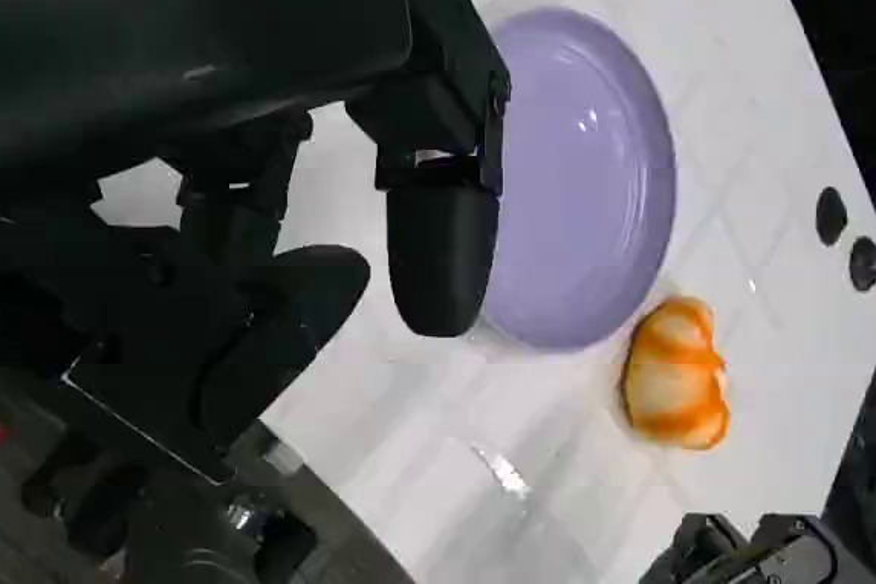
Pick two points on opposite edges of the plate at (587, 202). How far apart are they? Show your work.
Physical size ≈ 20.1 cm
Edges: (576, 347), (588, 17)
Apparent size = √((588 − 576)² + (347 − 17)²) = 330 px
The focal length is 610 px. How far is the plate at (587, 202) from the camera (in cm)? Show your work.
Depth = focal length × physical size ÷ apparent size = 610 × 20.1 ÷ 330 = 37.2 cm
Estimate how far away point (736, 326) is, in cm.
49.8
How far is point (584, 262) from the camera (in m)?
0.39
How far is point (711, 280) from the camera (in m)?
0.48
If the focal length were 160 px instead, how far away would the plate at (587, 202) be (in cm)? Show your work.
Depth = focal length × physical size ÷ apparent size = 160 × 20.1 ÷ 330 = 9.7 cm
